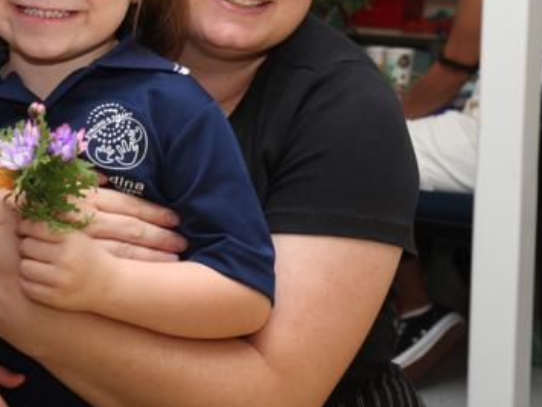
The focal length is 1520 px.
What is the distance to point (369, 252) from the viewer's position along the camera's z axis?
1478 millimetres

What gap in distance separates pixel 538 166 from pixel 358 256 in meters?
2.25

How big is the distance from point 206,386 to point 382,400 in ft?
1.03

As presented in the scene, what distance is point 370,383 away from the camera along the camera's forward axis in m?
1.63

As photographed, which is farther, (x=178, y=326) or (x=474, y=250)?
(x=474, y=250)

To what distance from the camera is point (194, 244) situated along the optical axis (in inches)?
55.2

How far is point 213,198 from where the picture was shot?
4.53ft

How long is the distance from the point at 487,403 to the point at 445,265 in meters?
1.58

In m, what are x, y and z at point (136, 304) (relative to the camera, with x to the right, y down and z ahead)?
(-0.12, 0.09, 1.32)

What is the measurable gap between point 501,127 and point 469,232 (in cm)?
50

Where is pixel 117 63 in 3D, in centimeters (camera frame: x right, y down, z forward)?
(-15, -14, 146)

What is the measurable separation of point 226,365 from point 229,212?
0.14 m

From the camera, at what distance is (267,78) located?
160cm

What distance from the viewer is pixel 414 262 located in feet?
14.5

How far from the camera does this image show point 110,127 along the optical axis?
4.68 ft

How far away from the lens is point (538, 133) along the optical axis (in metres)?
3.48

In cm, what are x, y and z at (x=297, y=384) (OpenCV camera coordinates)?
(2, 17, 144)

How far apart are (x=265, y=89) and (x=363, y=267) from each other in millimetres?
236

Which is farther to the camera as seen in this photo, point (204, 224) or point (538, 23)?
point (538, 23)

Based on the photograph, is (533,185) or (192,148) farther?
(533,185)

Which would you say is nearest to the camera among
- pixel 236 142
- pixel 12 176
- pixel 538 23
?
pixel 12 176

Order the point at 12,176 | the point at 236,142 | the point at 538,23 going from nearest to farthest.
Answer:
the point at 12,176 → the point at 236,142 → the point at 538,23

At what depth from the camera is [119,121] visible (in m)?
1.43
